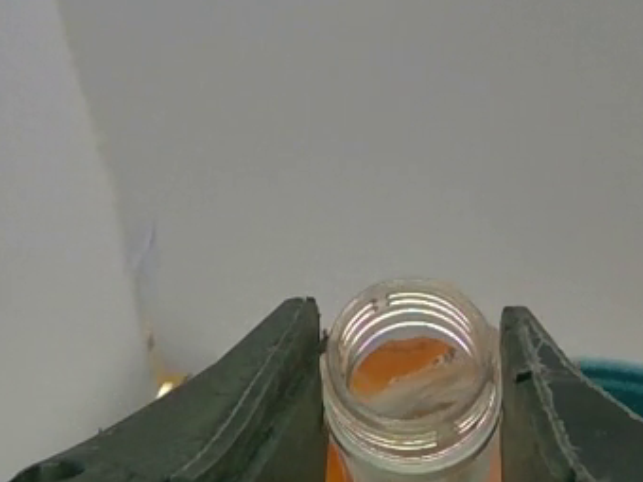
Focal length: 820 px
checking depth order, point (4, 318) or point (307, 324) nearer the camera?

It looks like point (307, 324) is nearer.

checking depth order, point (23, 51) or point (116, 318) nearer the camera?

It looks like point (23, 51) is nearer.

checking depth order, point (604, 292) or point (225, 361) nearer the camera?

It looks like point (225, 361) is nearer.

